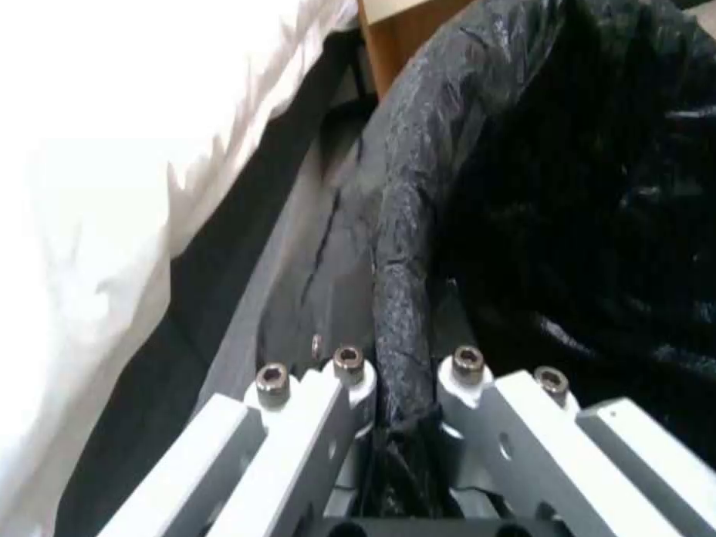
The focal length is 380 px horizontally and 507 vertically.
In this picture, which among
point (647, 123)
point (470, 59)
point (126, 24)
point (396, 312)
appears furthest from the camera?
point (126, 24)

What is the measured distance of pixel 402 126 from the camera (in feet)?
0.400

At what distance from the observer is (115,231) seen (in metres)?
0.270

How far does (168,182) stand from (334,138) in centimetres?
95.8

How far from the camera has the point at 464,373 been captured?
91mm

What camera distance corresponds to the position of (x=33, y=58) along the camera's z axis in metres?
0.238

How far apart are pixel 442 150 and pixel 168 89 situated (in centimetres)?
30.4

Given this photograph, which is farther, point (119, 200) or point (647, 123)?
point (119, 200)

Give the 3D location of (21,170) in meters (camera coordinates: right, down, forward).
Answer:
(-0.198, -0.043, 0.218)

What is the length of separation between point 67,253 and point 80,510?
156mm

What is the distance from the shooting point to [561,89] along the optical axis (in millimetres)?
143

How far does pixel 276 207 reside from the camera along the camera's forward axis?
24.40 inches

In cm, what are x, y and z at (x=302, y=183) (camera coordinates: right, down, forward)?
(-11.0, -12.8, 74.6)

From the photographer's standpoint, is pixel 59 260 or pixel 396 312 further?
pixel 59 260

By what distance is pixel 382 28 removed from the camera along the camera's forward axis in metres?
0.862

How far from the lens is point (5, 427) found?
0.673 feet

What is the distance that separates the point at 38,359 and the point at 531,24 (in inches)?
11.30

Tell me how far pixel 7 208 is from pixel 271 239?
38.9 centimetres

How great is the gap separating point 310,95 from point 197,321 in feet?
1.549

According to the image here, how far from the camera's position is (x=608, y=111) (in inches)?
5.99

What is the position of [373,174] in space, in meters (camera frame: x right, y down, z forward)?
(0.006, -0.025, 0.133)

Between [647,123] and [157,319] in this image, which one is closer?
[647,123]

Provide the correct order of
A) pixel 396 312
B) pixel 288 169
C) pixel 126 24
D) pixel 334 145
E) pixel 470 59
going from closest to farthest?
pixel 396 312 < pixel 470 59 < pixel 126 24 < pixel 288 169 < pixel 334 145
